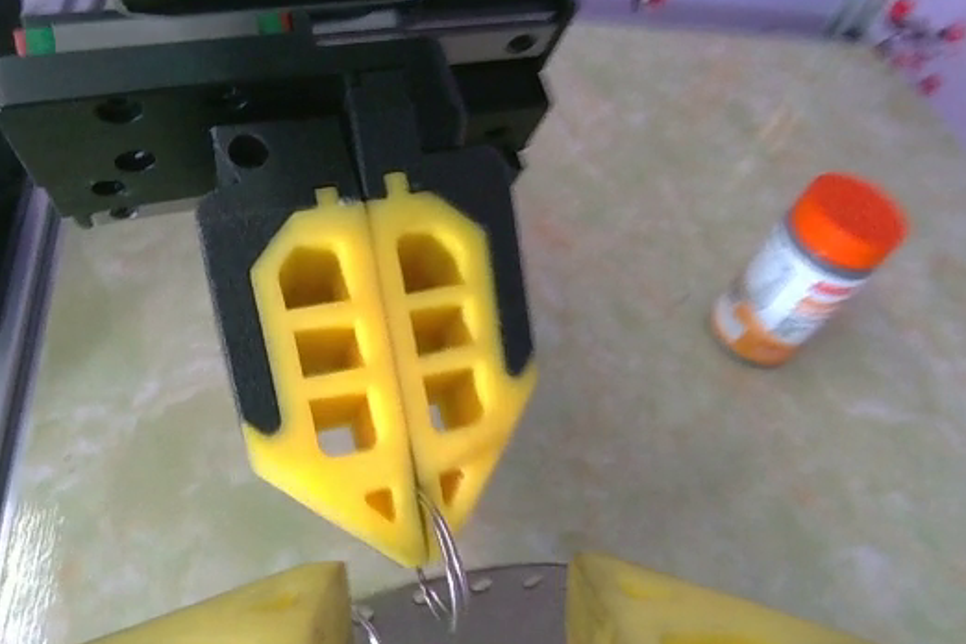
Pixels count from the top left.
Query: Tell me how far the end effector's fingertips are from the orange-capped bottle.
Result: 0.323 m
